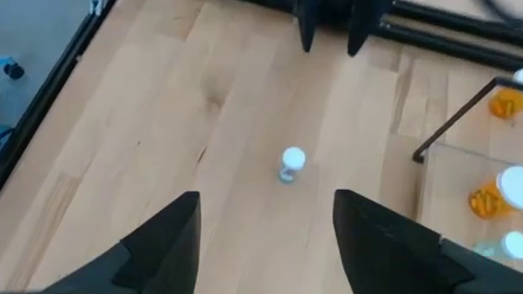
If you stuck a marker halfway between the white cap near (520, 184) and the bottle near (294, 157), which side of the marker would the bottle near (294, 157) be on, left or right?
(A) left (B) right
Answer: A
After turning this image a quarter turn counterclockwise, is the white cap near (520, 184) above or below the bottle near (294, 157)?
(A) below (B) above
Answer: B
